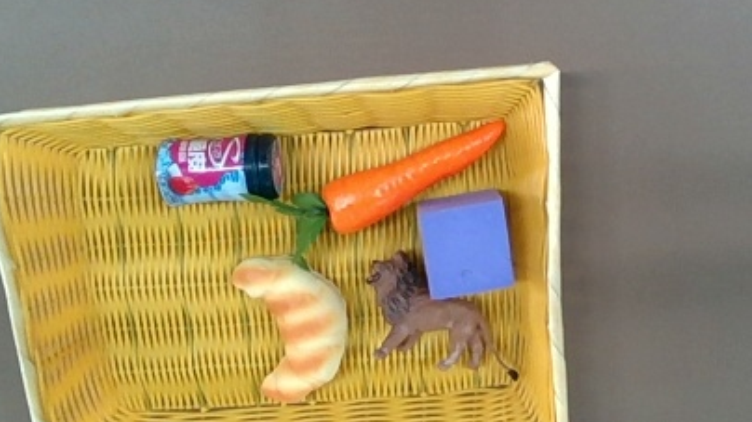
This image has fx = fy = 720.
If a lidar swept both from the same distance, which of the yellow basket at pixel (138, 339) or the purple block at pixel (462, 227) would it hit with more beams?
the yellow basket

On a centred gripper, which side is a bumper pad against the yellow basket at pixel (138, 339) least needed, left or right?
right

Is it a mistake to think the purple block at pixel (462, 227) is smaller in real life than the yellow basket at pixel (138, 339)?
no

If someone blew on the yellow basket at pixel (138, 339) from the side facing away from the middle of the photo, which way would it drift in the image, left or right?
right

